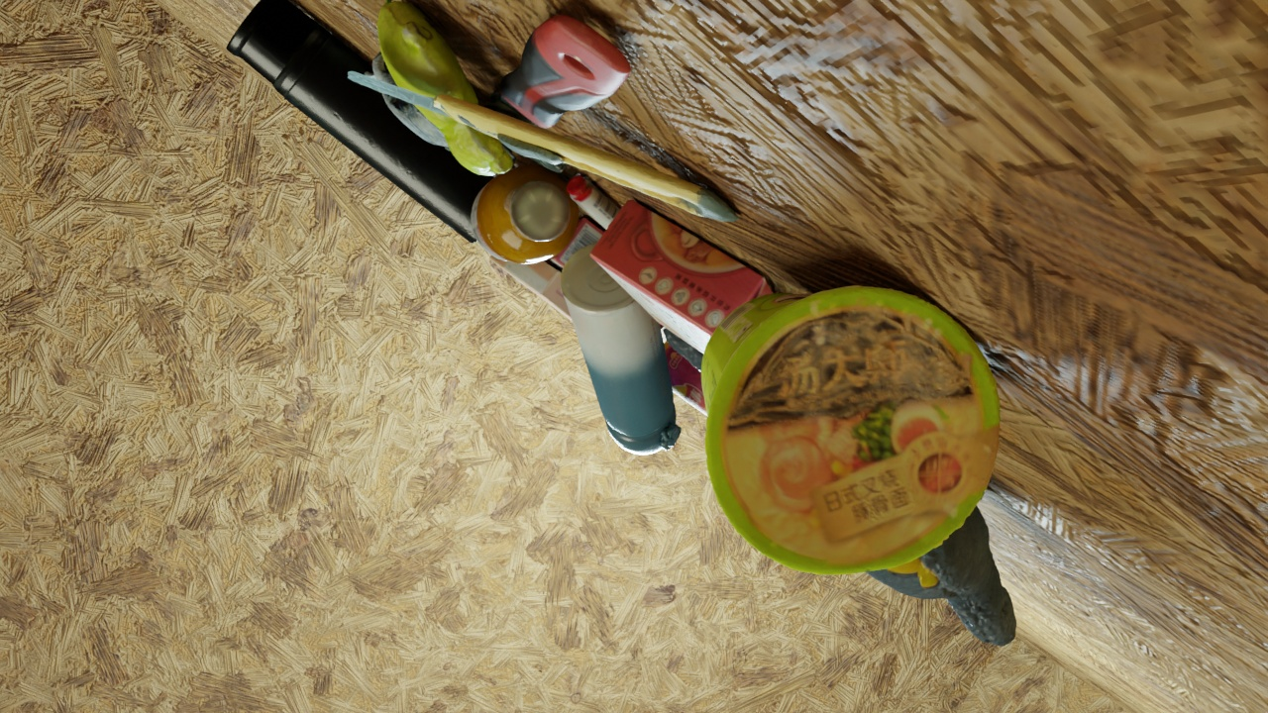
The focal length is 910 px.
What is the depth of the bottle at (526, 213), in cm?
64.6
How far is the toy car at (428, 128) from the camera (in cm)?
56.4
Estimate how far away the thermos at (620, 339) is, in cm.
70.9
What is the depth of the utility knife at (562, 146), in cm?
41.3
